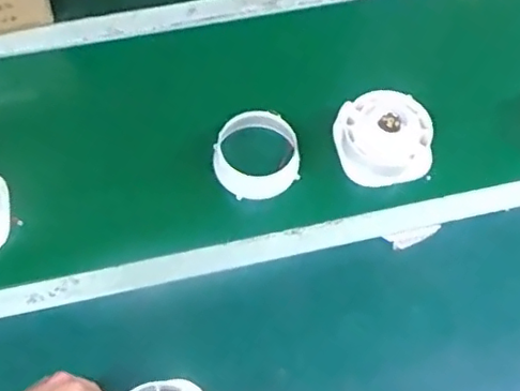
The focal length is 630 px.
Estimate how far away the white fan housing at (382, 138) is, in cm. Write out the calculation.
Edges: (332, 136), (433, 136)
True size ≈ 15.1 cm
Apparent size = 433 − 332 = 101 px
Depth = focal length × true size / apparent size = 630 × 15.1 / 101 = 94.2 cm
